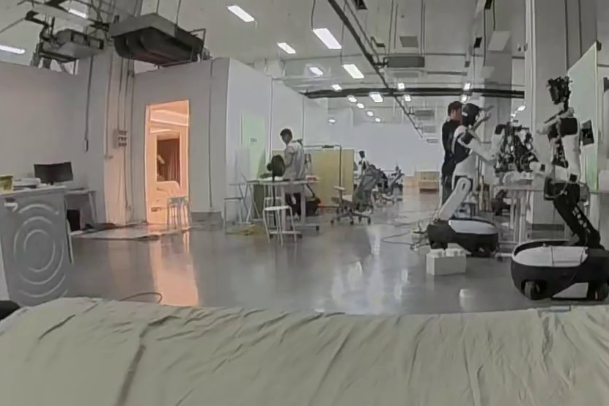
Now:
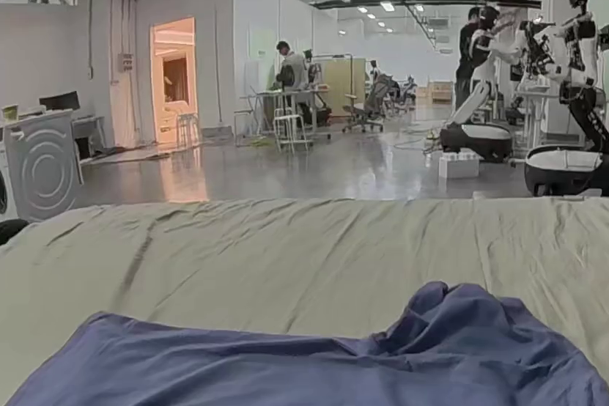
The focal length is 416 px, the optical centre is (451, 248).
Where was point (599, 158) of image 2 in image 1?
[584, 252]
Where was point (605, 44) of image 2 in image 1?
[587, 139]
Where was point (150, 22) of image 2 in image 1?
[146, 100]
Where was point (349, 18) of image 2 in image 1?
[338, 107]
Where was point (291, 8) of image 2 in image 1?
[283, 96]
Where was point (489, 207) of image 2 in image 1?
[478, 324]
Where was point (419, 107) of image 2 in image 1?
[406, 197]
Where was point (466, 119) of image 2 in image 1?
[452, 213]
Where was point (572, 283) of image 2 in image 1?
out of view
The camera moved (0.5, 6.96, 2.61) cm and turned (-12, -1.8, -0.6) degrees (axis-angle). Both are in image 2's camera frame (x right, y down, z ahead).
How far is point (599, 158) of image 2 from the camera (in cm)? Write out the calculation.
Match in image 1: (584, 252)
Lens distortion: too large to triangulate
Depth by eye: about 259.9 cm
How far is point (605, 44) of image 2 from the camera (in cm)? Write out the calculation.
Match in image 1: (587, 139)
Lens distortion: too large to triangulate
Depth by eye: about 236.9 cm
